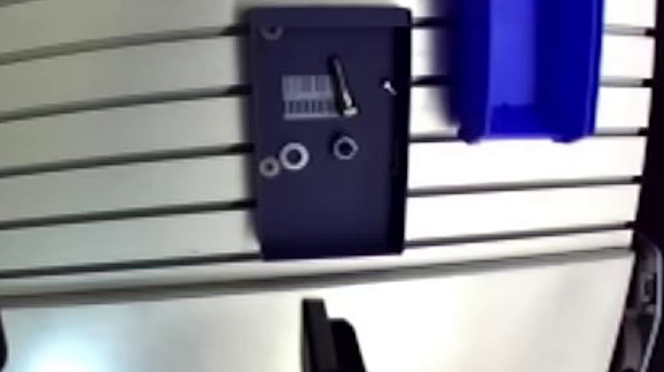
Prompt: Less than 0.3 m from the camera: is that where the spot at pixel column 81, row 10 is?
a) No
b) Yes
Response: a)

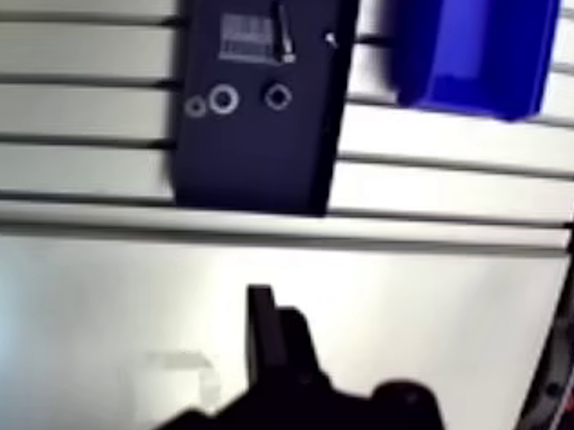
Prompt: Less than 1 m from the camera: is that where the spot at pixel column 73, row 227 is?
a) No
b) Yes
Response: b)

